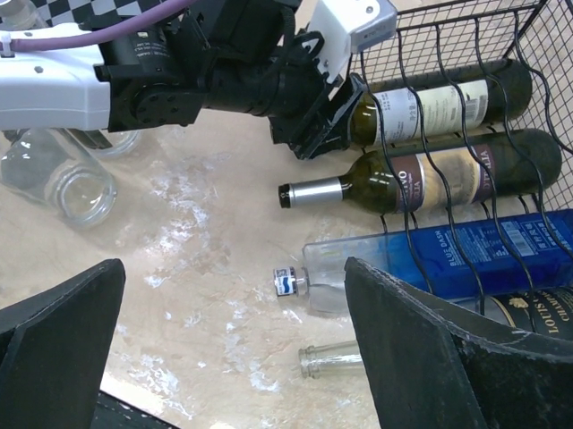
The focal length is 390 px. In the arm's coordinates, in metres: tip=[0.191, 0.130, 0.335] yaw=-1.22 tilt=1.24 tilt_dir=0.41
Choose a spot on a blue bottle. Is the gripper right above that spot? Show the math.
Blue bottle: at (313, 281)
Spot straight below the gripper: (278, 358)
Gap right in the picture ≈ 0.042 m
Gap up in the picture ≈ 0.065 m
Picture right, in the arm's axes = (cos(yaw), sin(yaw)) = (cos(-1.22), sin(-1.22)) = (0.344, -0.939)
Picture up, in the arm's axes = (-sin(yaw), cos(yaw)) = (0.939, 0.344)
Move = gap right · picture right + gap up · picture up = 0.042 · (0.344, -0.939) + 0.065 · (0.939, 0.344) = (0.075, -0.017) m
Goal = tip + move = (0.191, 0.130) + (0.075, -0.017) = (0.266, 0.113) m
Distance to move = √(0.075² + (-0.017)²) = 0.077 m
Lined up (within 0.02 m)? 0.077 ≥ 0.02, so no
